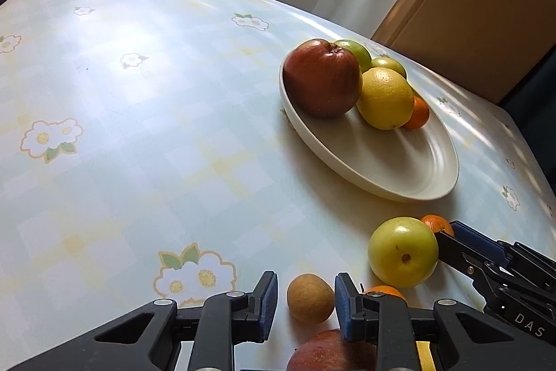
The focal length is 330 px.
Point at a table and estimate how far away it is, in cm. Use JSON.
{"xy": [135, 124], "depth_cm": 19.4}
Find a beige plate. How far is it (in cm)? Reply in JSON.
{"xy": [407, 172], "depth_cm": 28.6}
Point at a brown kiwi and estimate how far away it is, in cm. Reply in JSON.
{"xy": [310, 298], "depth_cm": 15.0}
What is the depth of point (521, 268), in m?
0.213
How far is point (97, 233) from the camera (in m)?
0.147
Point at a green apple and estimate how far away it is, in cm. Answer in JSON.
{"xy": [402, 252], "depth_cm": 18.9}
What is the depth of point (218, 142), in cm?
21.6
